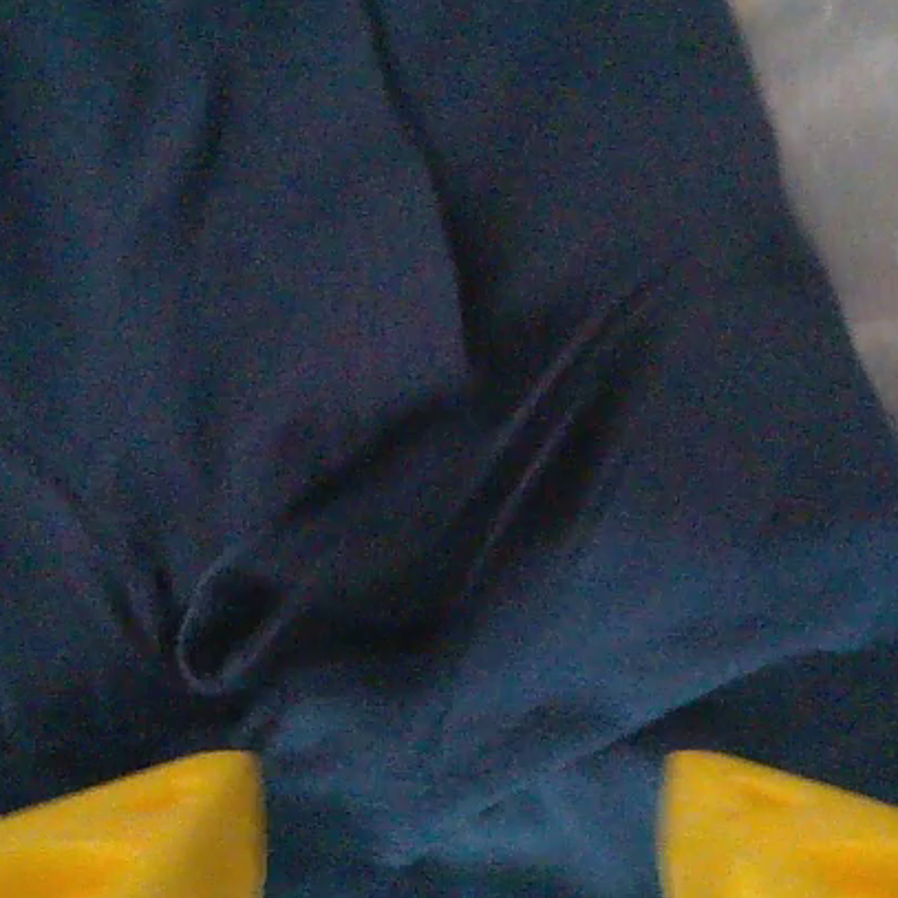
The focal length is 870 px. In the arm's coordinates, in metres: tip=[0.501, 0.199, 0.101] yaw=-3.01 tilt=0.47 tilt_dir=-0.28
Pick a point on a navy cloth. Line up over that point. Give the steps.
Navy cloth: at (303, 356)
Where the gripper would land: (610, 596)
Error right in the image ≈ -0.067 m
Error up in the image ≈ 0.034 m
Image right, in the arm's axes = (cos(yaw), sin(yaw)) = (cos(-3.01), sin(-3.01)) = (-0.991, -0.131)
Image up, in the arm's axes = (-sin(yaw), cos(yaw)) = (0.131, -0.991)
Move = error right × image right + error up × image up = -0.067 × (-0.991, -0.131) + 0.034 × (0.131, -0.991) = (0.071, -0.025) m
Target = tip + move = (0.501, 0.199) + (0.071, -0.025) = (0.572, 0.174) m
Distance to move = √(0.071² + (-0.025)²) = 0.075 m
Lined up before the move (within 0.02 m)? 0.075 ≥ 0.02, so no
